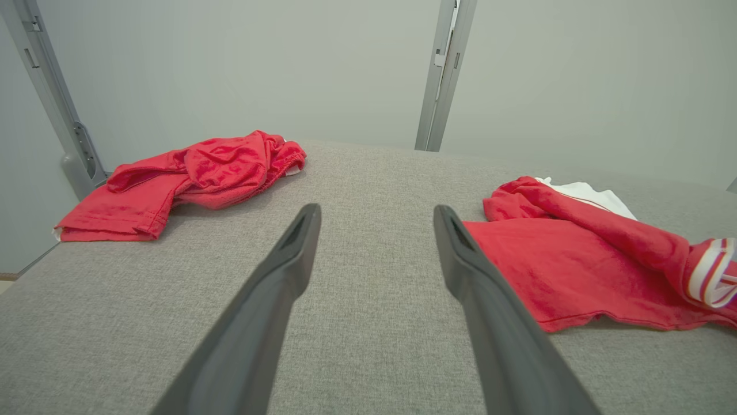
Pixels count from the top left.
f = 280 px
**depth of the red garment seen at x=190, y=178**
26.8 centimetres.

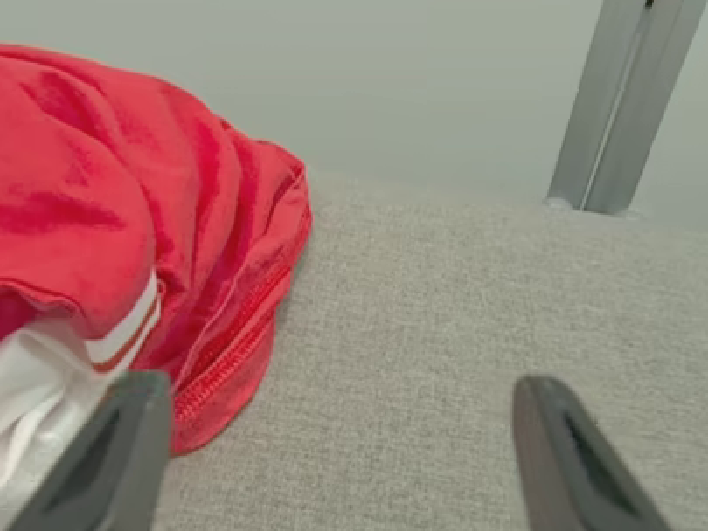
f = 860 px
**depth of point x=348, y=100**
74.9 centimetres.

